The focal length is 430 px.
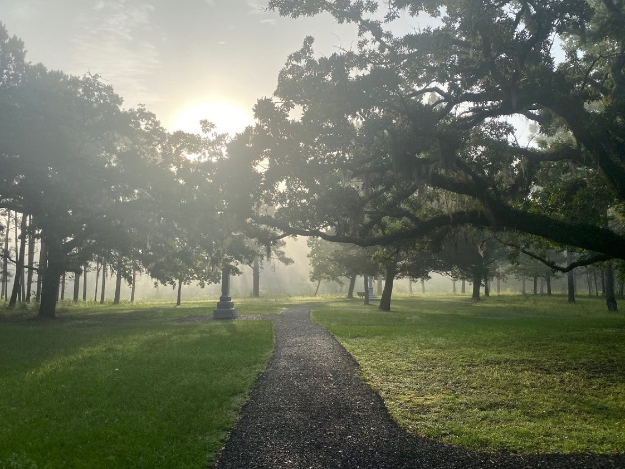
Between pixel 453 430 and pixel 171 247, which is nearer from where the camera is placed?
pixel 453 430

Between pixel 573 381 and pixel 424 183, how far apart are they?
246 inches

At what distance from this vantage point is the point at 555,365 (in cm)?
1108

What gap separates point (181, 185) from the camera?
21.1 metres

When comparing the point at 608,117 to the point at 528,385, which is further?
the point at 608,117

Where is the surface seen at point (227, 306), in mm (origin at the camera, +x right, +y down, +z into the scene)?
(-4689, 3945, 23817)

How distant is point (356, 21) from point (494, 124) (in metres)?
5.58

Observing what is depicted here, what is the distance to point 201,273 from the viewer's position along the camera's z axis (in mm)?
37292

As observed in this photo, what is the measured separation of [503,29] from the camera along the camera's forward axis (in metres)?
10.5

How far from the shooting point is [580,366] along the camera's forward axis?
11.0 metres

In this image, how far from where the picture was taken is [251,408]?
7.41m

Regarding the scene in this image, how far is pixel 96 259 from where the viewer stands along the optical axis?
2676 centimetres

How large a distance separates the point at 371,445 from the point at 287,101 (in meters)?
9.92

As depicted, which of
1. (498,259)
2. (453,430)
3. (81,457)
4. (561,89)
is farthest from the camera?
(498,259)

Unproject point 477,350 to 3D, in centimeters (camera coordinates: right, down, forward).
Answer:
(493, 347, 1304)

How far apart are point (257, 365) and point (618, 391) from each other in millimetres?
7804

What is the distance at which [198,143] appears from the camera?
15.3m

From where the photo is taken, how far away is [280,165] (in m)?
13.5

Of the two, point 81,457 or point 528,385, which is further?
point 528,385

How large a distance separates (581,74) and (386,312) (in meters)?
19.0

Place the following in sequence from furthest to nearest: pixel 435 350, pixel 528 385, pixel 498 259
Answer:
pixel 498 259
pixel 435 350
pixel 528 385

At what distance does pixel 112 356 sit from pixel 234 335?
503 cm

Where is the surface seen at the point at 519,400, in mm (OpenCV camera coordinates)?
(3789, 3027, 7952)
